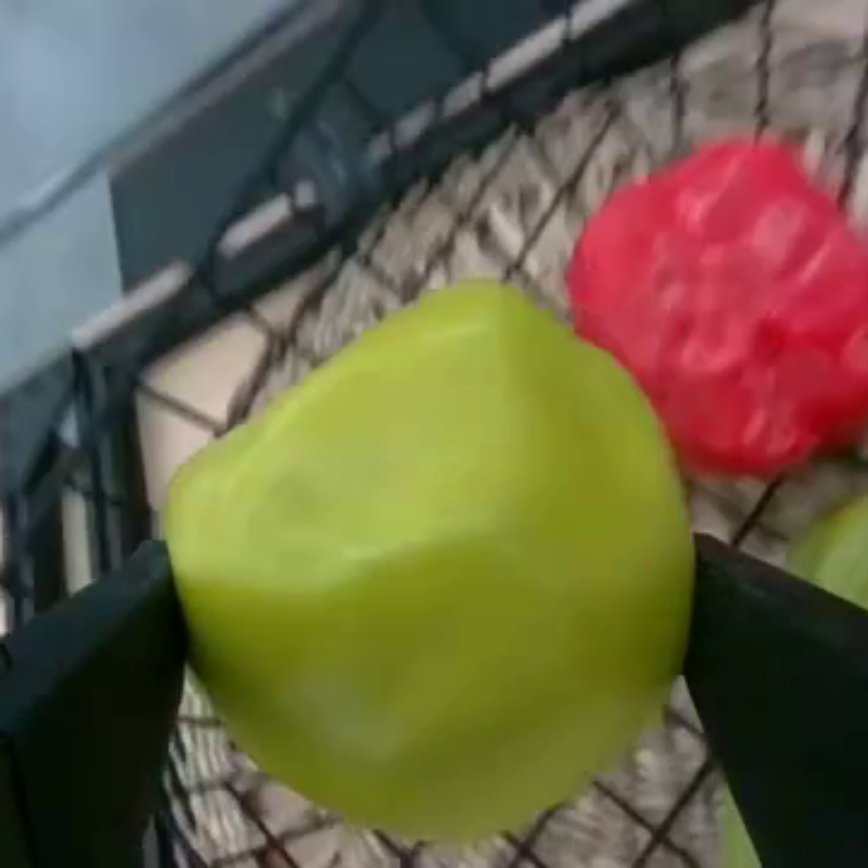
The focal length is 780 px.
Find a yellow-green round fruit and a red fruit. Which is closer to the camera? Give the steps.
Yellow-green round fruit: pixel (427, 555), depth ≈ 8.7 cm
Red fruit: pixel (741, 300), depth ≈ 18.0 cm
Depths: 8.7 < 18.0
Closer to the camera: yellow-green round fruit
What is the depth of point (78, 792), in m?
0.072
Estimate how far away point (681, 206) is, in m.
0.186
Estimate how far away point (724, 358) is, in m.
0.184
